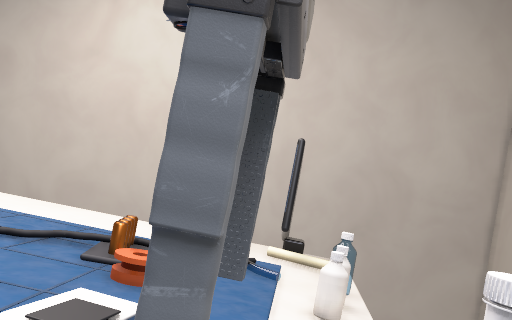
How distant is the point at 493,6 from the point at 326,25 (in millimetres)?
860

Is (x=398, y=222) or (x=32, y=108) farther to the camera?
(x=32, y=108)

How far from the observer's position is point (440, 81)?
8.294 ft

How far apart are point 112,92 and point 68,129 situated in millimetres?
322

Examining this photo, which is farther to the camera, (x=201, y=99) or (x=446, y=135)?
(x=446, y=135)

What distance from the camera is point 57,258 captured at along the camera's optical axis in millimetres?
1005

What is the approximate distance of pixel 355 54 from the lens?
2.576 meters

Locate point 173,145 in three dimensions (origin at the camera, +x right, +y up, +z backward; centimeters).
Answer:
(-2.7, 0.5, -16.1)

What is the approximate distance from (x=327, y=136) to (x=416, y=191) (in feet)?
1.766

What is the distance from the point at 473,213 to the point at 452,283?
372 millimetres

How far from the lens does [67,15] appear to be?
273.8cm

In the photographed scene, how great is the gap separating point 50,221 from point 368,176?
1.640 m

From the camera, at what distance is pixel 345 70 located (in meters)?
2.577

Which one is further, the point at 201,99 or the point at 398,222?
the point at 398,222

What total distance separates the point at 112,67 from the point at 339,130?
1.294 metres

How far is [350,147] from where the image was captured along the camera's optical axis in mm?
2558

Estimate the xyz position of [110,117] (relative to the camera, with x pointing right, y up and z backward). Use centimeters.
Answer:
(-80.4, 23.5, -268.9)

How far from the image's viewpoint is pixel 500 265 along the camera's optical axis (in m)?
2.318

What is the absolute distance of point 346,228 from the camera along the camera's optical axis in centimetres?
254.2

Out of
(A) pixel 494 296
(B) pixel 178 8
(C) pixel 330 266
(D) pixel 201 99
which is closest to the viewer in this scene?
(D) pixel 201 99

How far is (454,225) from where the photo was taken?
2.491 metres

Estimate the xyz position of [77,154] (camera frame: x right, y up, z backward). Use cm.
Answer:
(-98.9, 3.0, -269.8)

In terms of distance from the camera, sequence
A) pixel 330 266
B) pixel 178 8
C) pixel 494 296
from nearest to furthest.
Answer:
pixel 178 8 < pixel 494 296 < pixel 330 266
